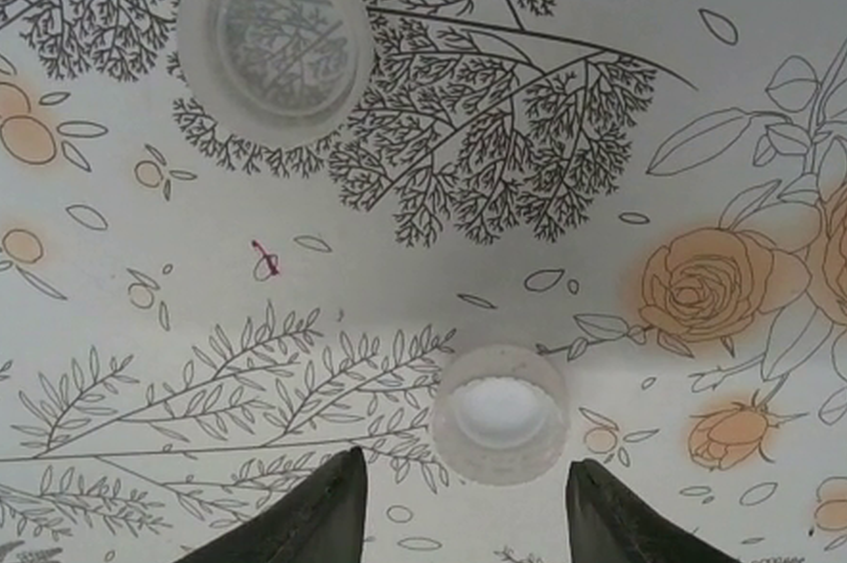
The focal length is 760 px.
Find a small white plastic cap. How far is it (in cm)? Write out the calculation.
Pixel: (274, 31)
Edge pixels: (179, 45), (372, 45)
Apparent size = 372 - 179 = 193 px
Actual size: about 3.6 cm
Distance = focal length * actual size / apparent size = 760 * 3.6 / 193 = 14.2 cm
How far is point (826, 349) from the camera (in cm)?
16.4
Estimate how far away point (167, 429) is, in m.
0.187
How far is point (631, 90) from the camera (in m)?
0.140
